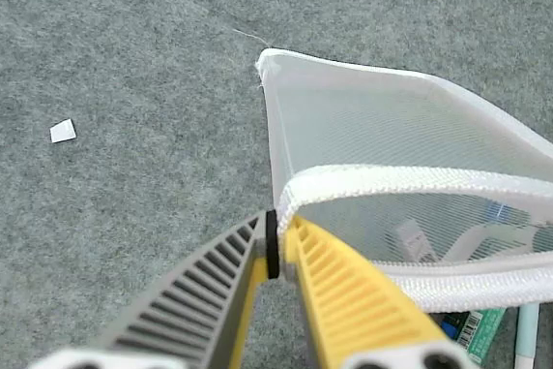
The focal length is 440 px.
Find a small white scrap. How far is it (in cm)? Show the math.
Position in the image: (64, 129)
Endpoints: (50, 133), (74, 128)
Apparent span = sqrt((74 - 50)^2 + (133 - 128)^2) = 25 px
Real span ≈ 1.5 cm
Depth = focal length * real span / apparent span = 440 * 1.5 / 25 = 26.4 cm
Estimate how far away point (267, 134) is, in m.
0.295
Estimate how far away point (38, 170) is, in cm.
27.0
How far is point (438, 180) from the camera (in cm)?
12.7
